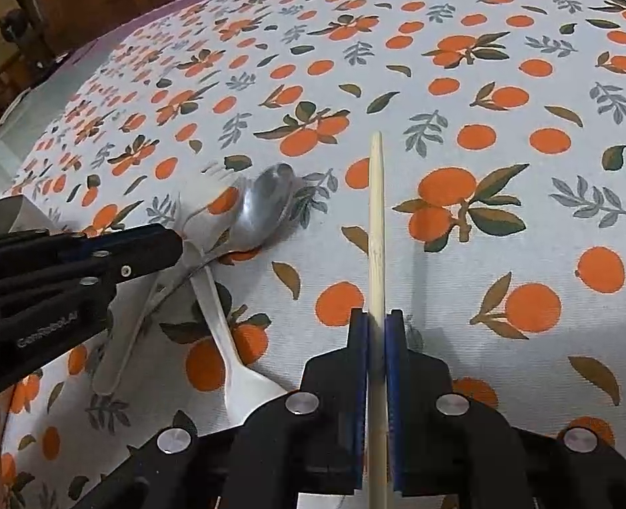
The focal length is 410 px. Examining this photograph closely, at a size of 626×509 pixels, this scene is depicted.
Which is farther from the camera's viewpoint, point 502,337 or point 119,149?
point 119,149

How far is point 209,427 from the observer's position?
0.539 feet

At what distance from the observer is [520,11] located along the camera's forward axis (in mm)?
249

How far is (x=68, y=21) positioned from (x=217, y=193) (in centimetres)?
193.3

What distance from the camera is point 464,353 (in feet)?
0.463

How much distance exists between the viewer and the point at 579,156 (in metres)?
0.163

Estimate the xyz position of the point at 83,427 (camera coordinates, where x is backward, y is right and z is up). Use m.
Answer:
(-0.190, -0.132, -0.097)

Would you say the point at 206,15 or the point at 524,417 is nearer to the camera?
the point at 524,417

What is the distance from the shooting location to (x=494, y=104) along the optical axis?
0.203 metres

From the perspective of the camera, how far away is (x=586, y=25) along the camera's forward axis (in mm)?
214

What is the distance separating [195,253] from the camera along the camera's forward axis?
0.711 feet

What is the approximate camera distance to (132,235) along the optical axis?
0.599 ft

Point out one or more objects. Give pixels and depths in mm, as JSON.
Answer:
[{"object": "wooden chopstick", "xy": [377, 213], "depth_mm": 149}]

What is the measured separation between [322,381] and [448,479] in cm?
3.6

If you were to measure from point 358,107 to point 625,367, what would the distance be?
206mm

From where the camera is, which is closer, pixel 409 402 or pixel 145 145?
pixel 409 402

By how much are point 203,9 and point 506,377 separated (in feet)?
2.078

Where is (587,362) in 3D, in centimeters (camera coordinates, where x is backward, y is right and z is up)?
(-11.9, 9.5, -4.1)
